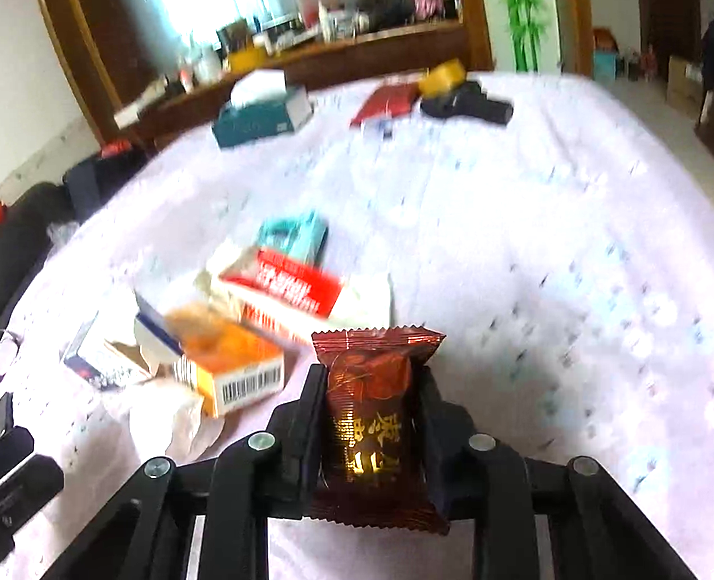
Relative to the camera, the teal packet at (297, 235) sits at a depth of 243 mm.
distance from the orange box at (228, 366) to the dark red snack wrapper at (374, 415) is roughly 90 mm
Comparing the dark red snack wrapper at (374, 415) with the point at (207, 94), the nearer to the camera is the dark red snack wrapper at (374, 415).
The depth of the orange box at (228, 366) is 156 mm.
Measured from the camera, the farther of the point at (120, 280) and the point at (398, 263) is the point at (120, 280).
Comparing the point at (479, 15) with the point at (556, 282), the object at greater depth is the point at (479, 15).
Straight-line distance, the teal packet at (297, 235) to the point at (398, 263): 74 mm.
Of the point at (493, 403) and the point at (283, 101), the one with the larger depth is the point at (283, 101).
